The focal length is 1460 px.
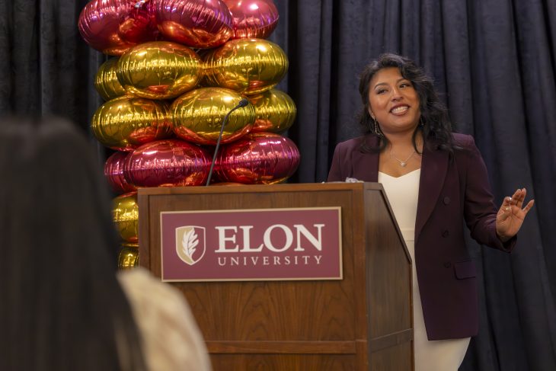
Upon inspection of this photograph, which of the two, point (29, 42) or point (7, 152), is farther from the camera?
point (29, 42)

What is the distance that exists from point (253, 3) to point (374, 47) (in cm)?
128

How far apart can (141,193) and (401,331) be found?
87 centimetres

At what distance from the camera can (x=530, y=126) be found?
7854 millimetres

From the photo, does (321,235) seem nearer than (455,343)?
Yes

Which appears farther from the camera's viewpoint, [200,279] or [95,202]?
[200,279]

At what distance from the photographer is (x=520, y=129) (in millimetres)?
7727

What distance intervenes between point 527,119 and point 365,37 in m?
1.01

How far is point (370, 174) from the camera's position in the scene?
5521 mm

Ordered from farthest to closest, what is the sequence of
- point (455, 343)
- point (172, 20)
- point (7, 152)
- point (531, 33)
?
point (531, 33) > point (172, 20) > point (455, 343) > point (7, 152)

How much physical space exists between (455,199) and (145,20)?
2.08m

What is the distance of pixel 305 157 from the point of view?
26.6 feet

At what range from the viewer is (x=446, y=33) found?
7.90 m

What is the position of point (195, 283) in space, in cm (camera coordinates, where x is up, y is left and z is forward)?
(-26, 22, 393)

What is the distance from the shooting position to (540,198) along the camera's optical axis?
781 centimetres

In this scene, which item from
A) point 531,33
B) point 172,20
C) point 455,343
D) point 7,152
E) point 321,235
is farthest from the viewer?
point 531,33

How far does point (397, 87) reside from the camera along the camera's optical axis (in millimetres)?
5765

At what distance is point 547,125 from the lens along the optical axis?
25.4ft

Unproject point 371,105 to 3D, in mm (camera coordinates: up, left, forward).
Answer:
(322, -376, 5868)

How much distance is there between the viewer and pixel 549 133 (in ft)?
25.3

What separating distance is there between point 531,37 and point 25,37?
9.28 feet

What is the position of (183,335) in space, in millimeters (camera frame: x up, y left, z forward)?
(-166, 104, 1615)

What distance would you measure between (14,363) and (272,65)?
17.6ft
